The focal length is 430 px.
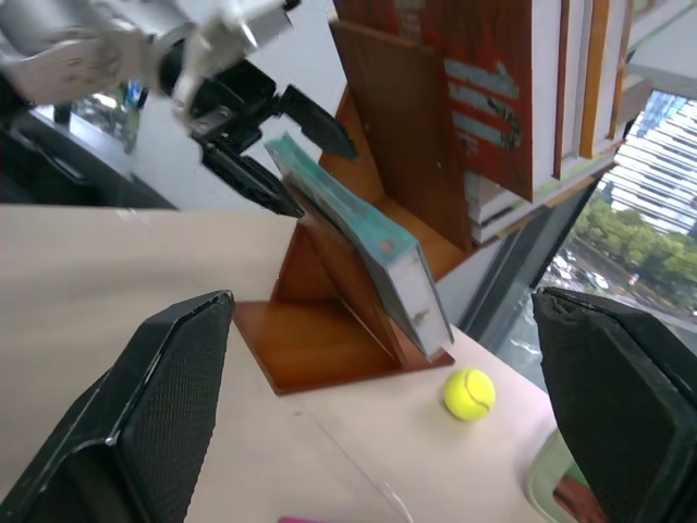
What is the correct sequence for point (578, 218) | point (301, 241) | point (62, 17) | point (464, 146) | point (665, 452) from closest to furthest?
point (665, 452) → point (62, 17) → point (464, 146) → point (301, 241) → point (578, 218)

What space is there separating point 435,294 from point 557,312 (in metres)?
0.28

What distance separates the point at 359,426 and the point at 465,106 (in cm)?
31.4

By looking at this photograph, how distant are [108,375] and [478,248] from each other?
448mm

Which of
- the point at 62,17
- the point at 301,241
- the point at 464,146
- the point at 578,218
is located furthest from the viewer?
the point at 578,218

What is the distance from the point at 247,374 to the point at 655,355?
0.41 metres

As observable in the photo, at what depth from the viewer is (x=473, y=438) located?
475 millimetres

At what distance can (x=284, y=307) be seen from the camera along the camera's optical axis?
0.55m

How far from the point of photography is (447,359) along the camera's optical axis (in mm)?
590

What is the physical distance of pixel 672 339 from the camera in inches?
2.72

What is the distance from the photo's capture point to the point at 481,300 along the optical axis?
2.956ft

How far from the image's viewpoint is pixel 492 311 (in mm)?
899

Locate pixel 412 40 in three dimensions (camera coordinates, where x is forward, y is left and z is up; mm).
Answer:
(337, -55, 177)

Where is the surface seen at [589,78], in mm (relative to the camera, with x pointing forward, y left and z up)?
(275, -162, 121)

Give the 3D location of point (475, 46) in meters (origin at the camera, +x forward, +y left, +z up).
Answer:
(0.284, -0.089, 0.146)

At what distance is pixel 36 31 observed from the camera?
25.4 cm

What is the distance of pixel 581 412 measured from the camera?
7.9 cm

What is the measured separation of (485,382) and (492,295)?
44.3 centimetres

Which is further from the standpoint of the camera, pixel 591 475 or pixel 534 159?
pixel 534 159

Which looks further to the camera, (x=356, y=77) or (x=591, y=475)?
(x=356, y=77)

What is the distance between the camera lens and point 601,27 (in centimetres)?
25.1

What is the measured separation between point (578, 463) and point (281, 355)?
41.2cm

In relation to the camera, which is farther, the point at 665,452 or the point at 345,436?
the point at 345,436
